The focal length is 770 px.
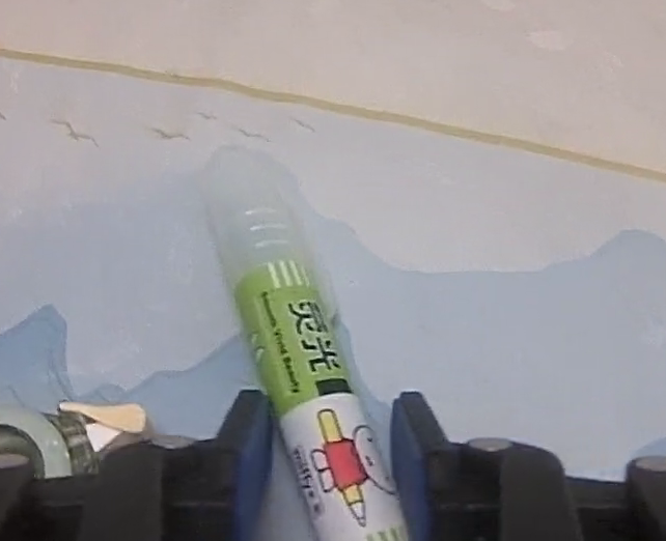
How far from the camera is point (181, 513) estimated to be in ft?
0.32

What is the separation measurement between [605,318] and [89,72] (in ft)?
0.58

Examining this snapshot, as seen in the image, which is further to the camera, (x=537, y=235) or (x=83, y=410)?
(x=537, y=235)

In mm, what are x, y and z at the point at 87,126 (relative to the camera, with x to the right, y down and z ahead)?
(-75, -44, 227)

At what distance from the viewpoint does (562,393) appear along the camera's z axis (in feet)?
0.59

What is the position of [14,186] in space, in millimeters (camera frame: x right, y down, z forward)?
(-94, -24, 213)

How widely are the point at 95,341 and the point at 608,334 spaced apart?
128 millimetres

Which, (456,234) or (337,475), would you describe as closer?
(337,475)

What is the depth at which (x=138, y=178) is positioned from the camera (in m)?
0.21

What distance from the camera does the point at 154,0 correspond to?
10.42 inches

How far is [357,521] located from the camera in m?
0.14

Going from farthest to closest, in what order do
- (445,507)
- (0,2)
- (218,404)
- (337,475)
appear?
(0,2)
(218,404)
(337,475)
(445,507)

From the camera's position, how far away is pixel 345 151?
222 millimetres

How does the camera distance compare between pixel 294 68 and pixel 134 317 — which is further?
pixel 294 68

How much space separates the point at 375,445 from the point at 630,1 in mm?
211

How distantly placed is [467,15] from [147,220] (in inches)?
5.37

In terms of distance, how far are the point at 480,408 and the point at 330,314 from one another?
0.04 m

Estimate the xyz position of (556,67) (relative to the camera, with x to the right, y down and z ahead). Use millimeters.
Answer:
(75, -68, 247)

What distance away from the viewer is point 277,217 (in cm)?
19.8

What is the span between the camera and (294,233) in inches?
7.65

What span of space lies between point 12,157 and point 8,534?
0.549ft

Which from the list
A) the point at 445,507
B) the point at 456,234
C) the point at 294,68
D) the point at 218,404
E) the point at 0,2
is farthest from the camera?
the point at 0,2

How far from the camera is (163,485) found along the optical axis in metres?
0.09
